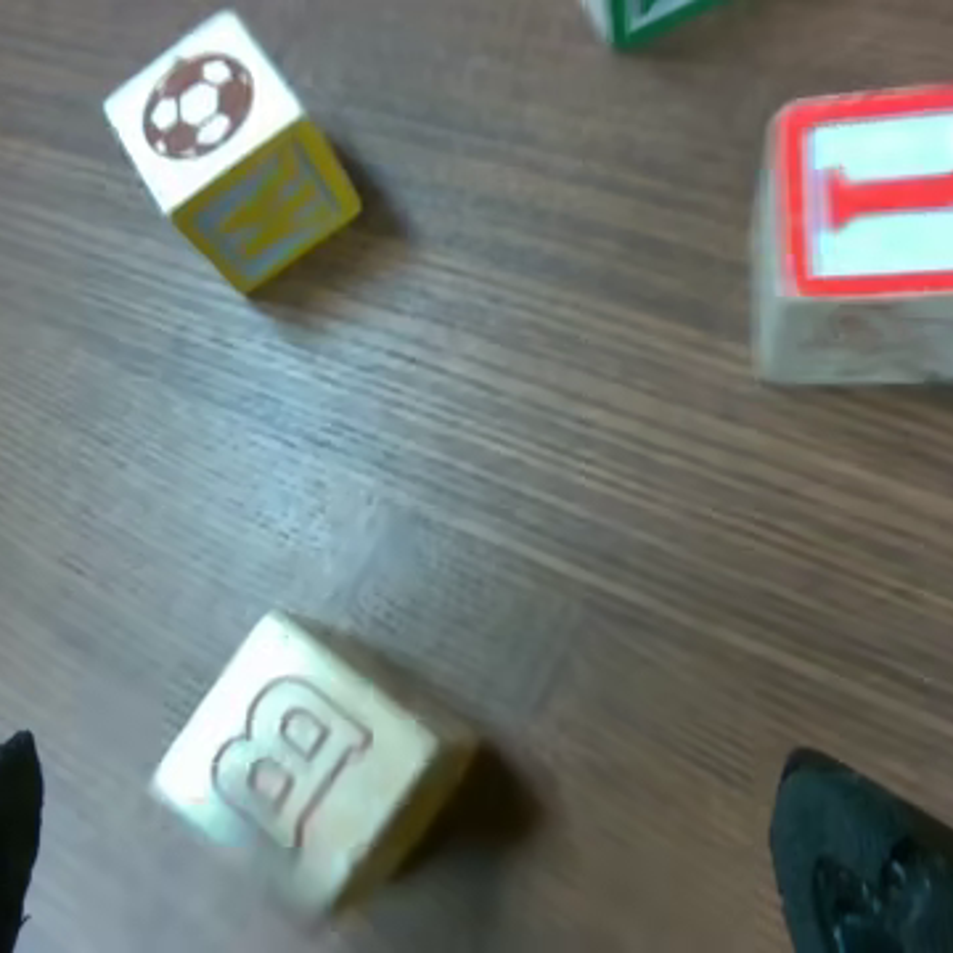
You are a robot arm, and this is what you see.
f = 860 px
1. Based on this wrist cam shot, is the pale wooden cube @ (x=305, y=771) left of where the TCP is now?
yes
